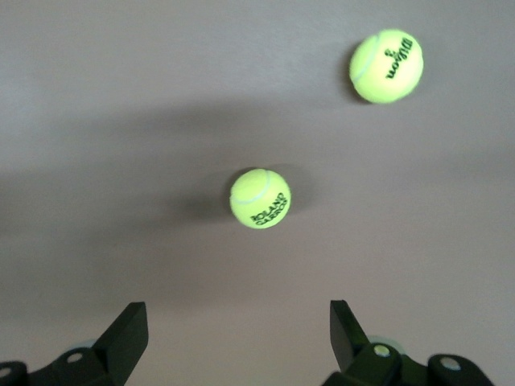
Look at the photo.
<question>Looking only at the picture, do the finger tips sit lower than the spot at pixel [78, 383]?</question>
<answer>No.</answer>
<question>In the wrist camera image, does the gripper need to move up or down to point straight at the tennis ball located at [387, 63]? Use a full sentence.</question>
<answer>From the wrist cam's viewpoint, getting the tool on the tennis ball located at [387, 63] means going up.</answer>
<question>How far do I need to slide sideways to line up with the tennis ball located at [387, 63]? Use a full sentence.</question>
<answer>The TCP must translate sideways to align with the tennis ball located at [387, 63], by 0.134 metres to the right.</answer>
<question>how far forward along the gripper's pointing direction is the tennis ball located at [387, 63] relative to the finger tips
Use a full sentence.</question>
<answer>Measured along the approach axis, the fingertips are short of the tennis ball located at [387, 63] by 0.148 metres.</answer>
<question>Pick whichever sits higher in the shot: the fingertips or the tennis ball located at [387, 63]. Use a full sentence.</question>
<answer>The tennis ball located at [387, 63] is higher in the shot.</answer>
